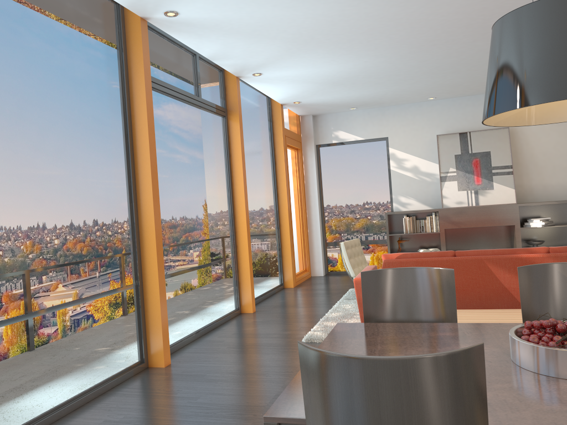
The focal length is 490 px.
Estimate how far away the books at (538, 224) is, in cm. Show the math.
Opposite edges: (523, 225), (554, 224)
Actual size ≈ 50.2 cm
Apparent size = √((554 − 523)² + (225 − 224)²) = 31 px
Distance from the camera = focal length × actual size ÷ apparent size = 490 × 50.2 ÷ 31 = 793.5 cm
